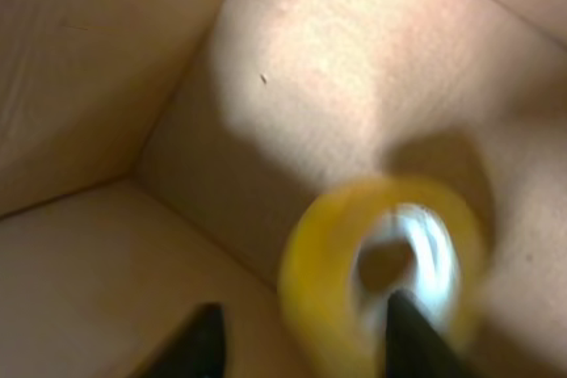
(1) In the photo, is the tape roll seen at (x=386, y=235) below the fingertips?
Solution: No
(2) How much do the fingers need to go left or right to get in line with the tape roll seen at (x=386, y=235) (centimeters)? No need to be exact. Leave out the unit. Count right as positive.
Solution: 3
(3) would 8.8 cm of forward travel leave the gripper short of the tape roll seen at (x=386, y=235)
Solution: No
